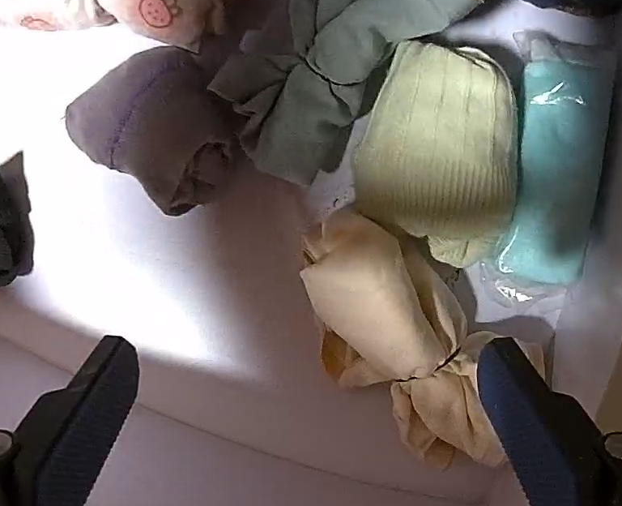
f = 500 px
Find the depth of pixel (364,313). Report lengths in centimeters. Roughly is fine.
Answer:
18 cm
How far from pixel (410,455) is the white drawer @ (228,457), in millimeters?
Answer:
90 mm
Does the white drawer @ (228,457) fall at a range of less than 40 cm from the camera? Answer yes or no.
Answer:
yes
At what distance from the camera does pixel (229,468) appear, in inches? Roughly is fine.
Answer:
9 in
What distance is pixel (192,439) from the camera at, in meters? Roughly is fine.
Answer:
0.25 m
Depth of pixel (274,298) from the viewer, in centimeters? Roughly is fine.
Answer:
23 cm
